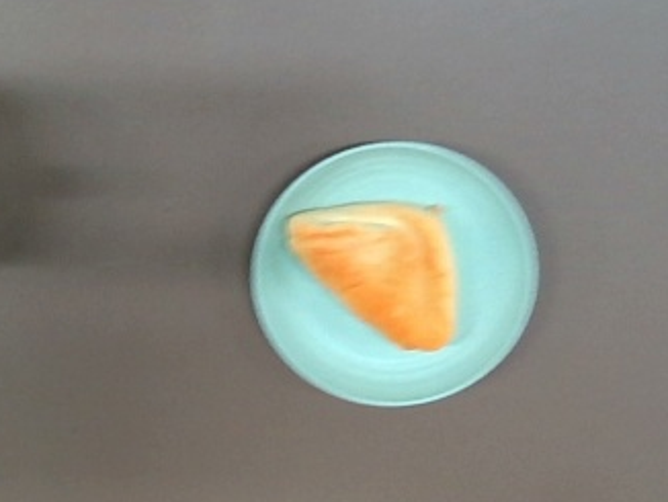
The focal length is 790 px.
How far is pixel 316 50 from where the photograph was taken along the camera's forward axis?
0.536m

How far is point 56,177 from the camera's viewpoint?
569 millimetres

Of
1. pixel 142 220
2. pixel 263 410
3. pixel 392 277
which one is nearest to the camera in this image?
pixel 392 277

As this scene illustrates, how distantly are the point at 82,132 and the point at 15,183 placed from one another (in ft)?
0.213

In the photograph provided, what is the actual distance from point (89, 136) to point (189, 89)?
8.0cm

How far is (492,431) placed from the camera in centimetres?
61.9

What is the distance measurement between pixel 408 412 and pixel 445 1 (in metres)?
0.307

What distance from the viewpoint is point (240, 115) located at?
551 millimetres

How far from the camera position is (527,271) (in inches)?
22.16

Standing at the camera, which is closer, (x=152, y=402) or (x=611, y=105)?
(x=611, y=105)

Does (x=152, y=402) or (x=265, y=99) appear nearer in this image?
(x=265, y=99)

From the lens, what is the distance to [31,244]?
58.5 centimetres

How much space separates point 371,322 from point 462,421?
123mm

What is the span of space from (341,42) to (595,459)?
1.245 ft

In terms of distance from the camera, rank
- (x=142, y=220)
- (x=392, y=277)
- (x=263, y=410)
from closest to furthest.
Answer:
(x=392, y=277) < (x=142, y=220) < (x=263, y=410)

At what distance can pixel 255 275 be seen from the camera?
1.850 ft

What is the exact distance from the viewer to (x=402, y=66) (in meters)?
0.538

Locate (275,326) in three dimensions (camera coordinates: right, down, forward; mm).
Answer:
(-43, 55, 577)

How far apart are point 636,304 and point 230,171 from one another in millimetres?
314

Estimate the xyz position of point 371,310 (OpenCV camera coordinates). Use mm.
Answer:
(26, 42, 551)

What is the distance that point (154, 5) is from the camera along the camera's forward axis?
0.531 meters

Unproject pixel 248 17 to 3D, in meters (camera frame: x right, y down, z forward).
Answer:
(-0.057, -0.157, 0.531)

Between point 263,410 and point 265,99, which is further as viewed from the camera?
point 263,410
